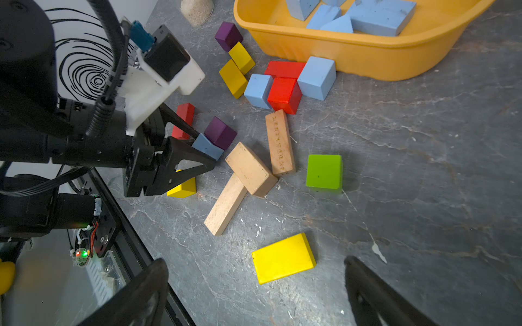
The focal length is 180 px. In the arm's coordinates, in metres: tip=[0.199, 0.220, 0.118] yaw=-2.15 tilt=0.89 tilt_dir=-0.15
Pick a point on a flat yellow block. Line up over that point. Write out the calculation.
Flat yellow block: at (283, 258)
Going straight down, the gripper lands at: (302, 249)
Offset right in the image ≈ -0.020 m
Offset up in the image ≈ -0.010 m
Image right, in the arm's axes = (cos(yaw), sin(yaw)) = (cos(-2.15), sin(-2.15)) = (-0.547, -0.837)
Image up, in the arm's axes = (-sin(yaw), cos(yaw)) = (0.837, -0.547)
Move = offset right · image right + offset up · image up = -0.020 · (-0.547, -0.837) + (-0.010) · (0.837, -0.547) = (0.003, 0.022) m
Target = tip + move = (0.199, 0.220) + (0.003, 0.022) = (0.202, 0.242) m
Distance to move = √(0.003² + 0.022²) = 0.022 m
Lined up before the move (within 0.02 m)? 0.022 ≥ 0.02, so no
